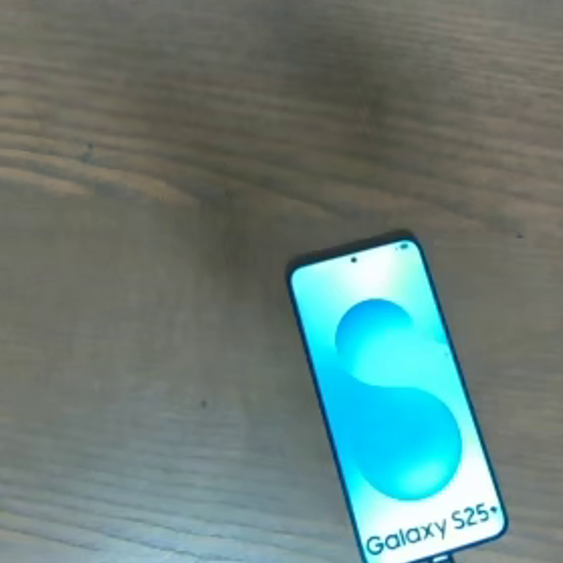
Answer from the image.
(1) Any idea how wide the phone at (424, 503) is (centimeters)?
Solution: 7.4
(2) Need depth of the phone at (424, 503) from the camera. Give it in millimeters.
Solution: 322
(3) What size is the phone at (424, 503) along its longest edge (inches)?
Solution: 6.4
